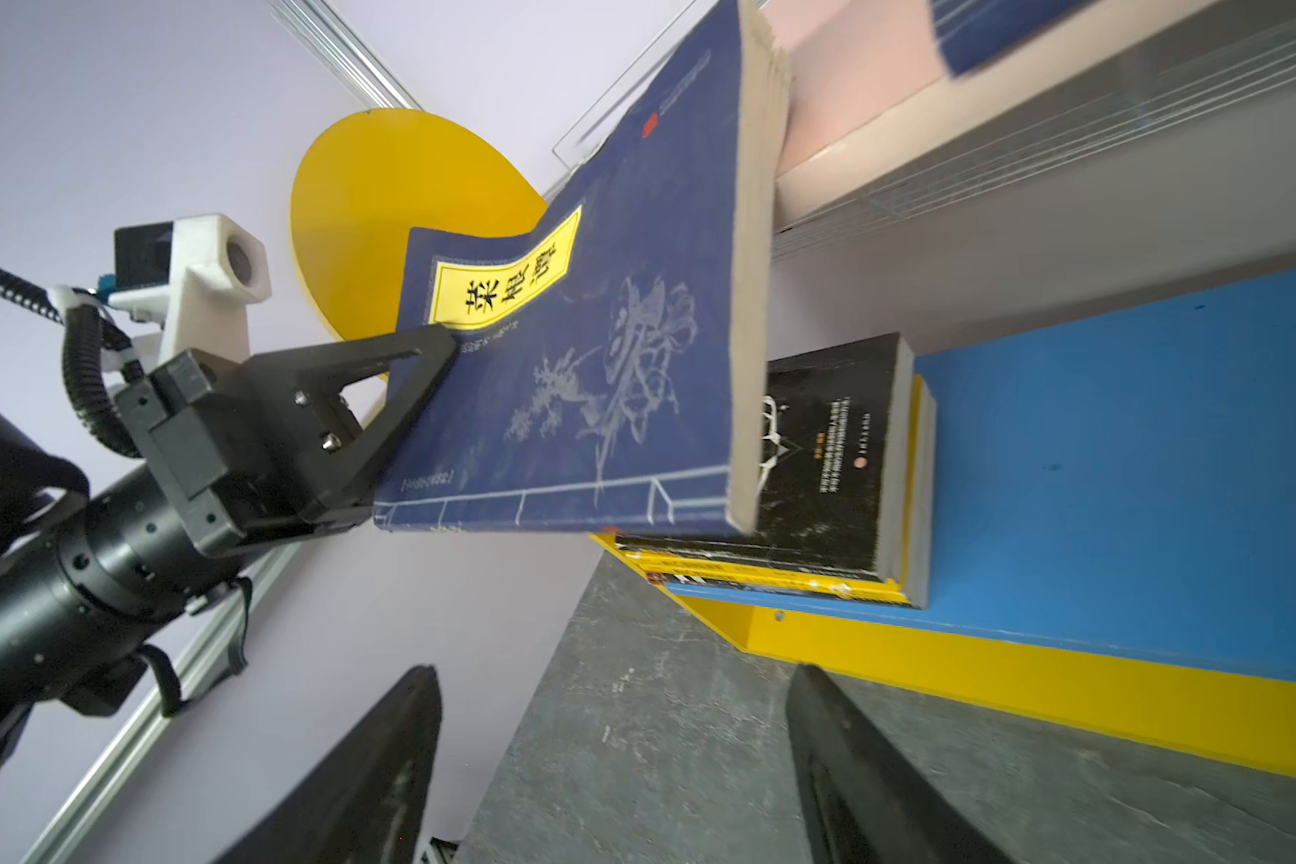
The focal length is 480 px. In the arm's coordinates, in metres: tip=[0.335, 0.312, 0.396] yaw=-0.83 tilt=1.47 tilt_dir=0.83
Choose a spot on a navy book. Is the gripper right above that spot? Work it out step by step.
Navy book: pixel (587, 424)
Going straight down, the gripper lands: below the image
Gap right in the image ≈ 0.014 m
Gap up in the image ≈ 0.048 m
Image right, in the arm's axes = (cos(yaw), sin(yaw)) = (cos(-0.83), sin(-0.83)) = (0.675, -0.738)
Image up, in the arm's axes = (-sin(yaw), cos(yaw)) = (0.738, 0.675)
Move = gap right × image right + gap up × image up = 0.014 × (0.675, -0.738) + 0.048 × (0.738, 0.675) = (0.045, 0.022) m
New position = tip + move = (0.335, 0.312) + (0.045, 0.022) = (0.380, 0.334) m
Length of the move = √(0.045² + 0.022²) = 0.050 m
Lined up (within 0.02 m)? 0.050 ≥ 0.02, so no
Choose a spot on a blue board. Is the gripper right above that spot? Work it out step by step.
Blue board: pixel (1116, 433)
Going straight down, the gripper lands: below the image
Gap right in the image ≈ 0.166 m
Gap up in the image ≈ 0.162 m
Image right, in the arm's axes = (cos(yaw), sin(yaw)) = (cos(-0.83), sin(-0.83)) = (0.675, -0.738)
Image up, in the arm's axes = (-sin(yaw), cos(yaw)) = (0.738, 0.675)
Move = gap right × image right + gap up × image up = 0.166 × (0.675, -0.738) + 0.162 × (0.738, 0.675) = (0.232, -0.013) m
New position = tip + move = (0.335, 0.312) + (0.232, -0.013) = (0.567, 0.299) m
Length of the move = √(0.232² + (-0.013)²) = 0.232 m
Lined up (within 0.02 m)? 0.232 ≥ 0.02, so no
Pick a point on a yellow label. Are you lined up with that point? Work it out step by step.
Yellow label: pixel (477, 292)
Going straight down, the gripper lands: below the image
Gap right in the image ≈ -0.036 m
Gap up in the image ≈ 0.168 m
Image right, in the arm's axes = (cos(yaw), sin(yaw)) = (cos(-0.83), sin(-0.83)) = (0.675, -0.738)
Image up, in the arm's axes = (-sin(yaw), cos(yaw)) = (0.738, 0.675)
Move = gap right × image right + gap up × image up = -0.036 × (0.675, -0.738) + 0.168 × (0.738, 0.675) = (0.100, 0.140) m
New position = tip + move = (0.335, 0.312) + (0.100, 0.140) = (0.435, 0.452) m
Length of the move = √(0.100² + 0.140²) = 0.172 m
Lined up (within 0.02 m)? 0.172 ≥ 0.02, so no
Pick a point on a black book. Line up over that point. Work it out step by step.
Black book: pixel (847, 406)
Going straight down, the gripper lands: below the image
Gap right in the image ≈ 0.062 m
Gap up in the image ≈ 0.206 m
Image right, in the arm's axes = (cos(yaw), sin(yaw)) = (cos(-0.83), sin(-0.83)) = (0.675, -0.738)
Image up, in the arm's axes = (-sin(yaw), cos(yaw)) = (0.738, 0.675)
Move = gap right × image right + gap up × image up = 0.062 × (0.675, -0.738) + 0.206 × (0.738, 0.675) = (0.194, 0.093) m
New position = tip + move = (0.335, 0.312) + (0.194, 0.093) = (0.529, 0.405) m
Length of the move = √(0.194² + 0.093²) = 0.215 m
Lined up before the move (within 0.02 m)? 0.215 ≥ 0.02, so no
